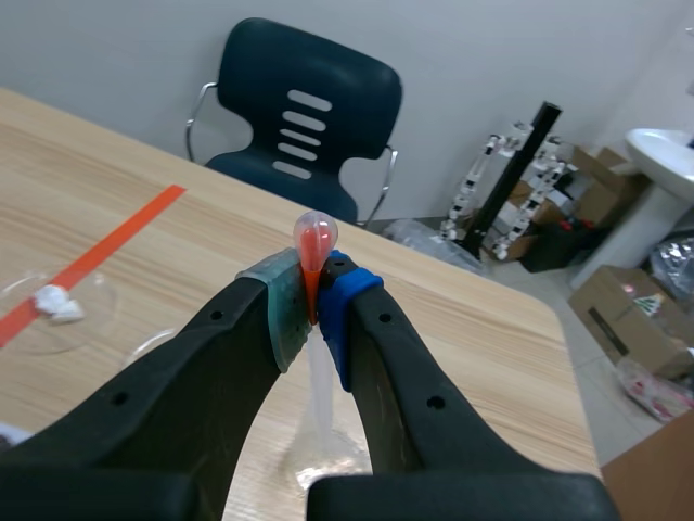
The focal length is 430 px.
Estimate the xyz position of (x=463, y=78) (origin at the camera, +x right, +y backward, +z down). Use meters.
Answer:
(0.387, -1.487, -0.633)

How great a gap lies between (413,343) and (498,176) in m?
1.82

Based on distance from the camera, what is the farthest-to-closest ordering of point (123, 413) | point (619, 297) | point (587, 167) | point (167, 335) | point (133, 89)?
point (587, 167), point (619, 297), point (133, 89), point (167, 335), point (123, 413)

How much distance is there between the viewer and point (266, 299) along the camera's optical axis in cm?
9.8

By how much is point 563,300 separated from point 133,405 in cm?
214.1

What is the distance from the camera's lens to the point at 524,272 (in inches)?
78.85

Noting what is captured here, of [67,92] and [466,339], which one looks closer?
[466,339]

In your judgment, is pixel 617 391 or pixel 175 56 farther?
pixel 617 391

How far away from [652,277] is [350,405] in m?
1.99

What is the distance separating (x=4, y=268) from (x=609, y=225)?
230.8 centimetres

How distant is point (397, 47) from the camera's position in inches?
51.14

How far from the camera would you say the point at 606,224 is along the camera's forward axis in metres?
2.04

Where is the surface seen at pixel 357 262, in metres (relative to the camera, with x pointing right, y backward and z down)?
(0.005, -0.533, 0.005)

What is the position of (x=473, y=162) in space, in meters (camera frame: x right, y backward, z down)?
(0.514, -1.821, -0.413)

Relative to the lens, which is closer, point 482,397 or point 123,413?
point 123,413

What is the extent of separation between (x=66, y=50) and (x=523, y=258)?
1892 millimetres

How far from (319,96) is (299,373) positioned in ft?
2.68

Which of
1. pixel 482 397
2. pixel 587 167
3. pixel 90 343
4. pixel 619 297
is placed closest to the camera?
pixel 90 343

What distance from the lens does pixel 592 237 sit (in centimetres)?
205.7

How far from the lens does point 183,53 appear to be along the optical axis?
1.06 m

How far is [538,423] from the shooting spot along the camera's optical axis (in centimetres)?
43.2

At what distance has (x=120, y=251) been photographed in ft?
1.40

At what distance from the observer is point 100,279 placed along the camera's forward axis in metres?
0.40
